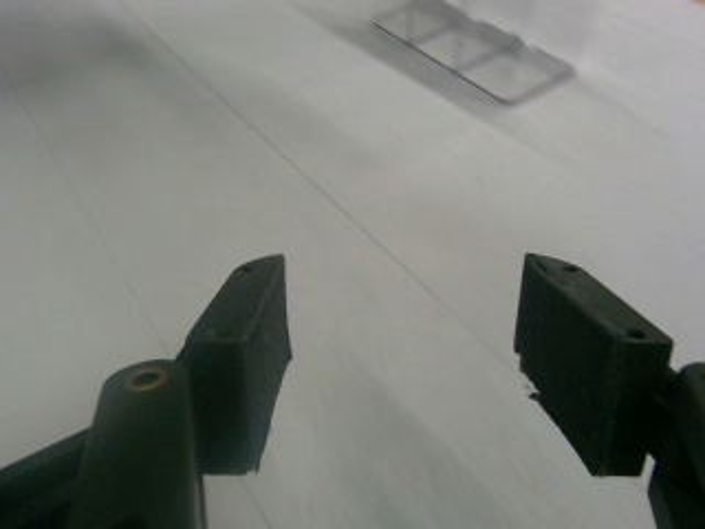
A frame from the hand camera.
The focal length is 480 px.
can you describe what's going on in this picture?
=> two dark gripper fingers are held open above a pale, mostly empty surface. a clear, see-through object with a thin flat base sits near the top right. soft shadows and a few thin lines run across the surface.
Camera distance of pixel [459, 89] in m? Digits only.
=> 0.269
What's the distance to pixel [102, 54] from the camera position in m? Digits only.
=> 0.315
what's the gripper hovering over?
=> a plain whitish surface
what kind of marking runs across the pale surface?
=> thin, faint diagonal lines
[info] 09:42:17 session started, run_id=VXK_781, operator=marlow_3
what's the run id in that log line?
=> the run id is VXK_781.
Could you estimate how far pixel [38, 433] is from the camera in m? Digits only.
=> 0.162
Say the depth of the point near [472, 54]. Answer in m. Digits only.
=> 0.288
